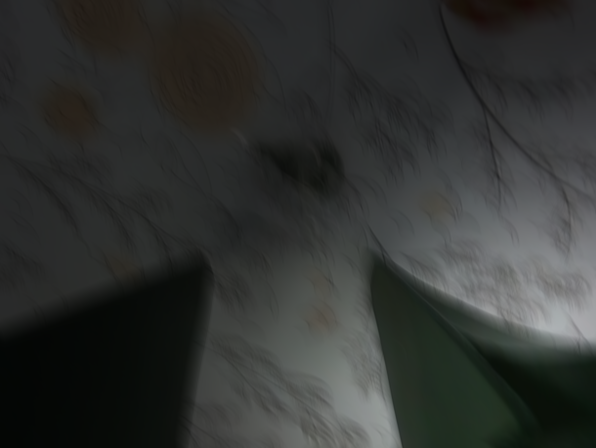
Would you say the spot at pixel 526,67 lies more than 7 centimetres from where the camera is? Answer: yes
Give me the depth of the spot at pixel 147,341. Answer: about 8.9 centimetres
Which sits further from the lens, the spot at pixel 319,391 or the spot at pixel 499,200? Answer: the spot at pixel 319,391
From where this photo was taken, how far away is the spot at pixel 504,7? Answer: about 9.8 centimetres
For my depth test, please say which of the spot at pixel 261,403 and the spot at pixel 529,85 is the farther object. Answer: the spot at pixel 261,403
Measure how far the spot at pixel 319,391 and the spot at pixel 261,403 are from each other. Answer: about 3.1 centimetres
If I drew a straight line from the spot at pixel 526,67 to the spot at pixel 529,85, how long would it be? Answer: about 0.6 centimetres
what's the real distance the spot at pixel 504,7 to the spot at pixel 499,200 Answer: about 6.5 centimetres
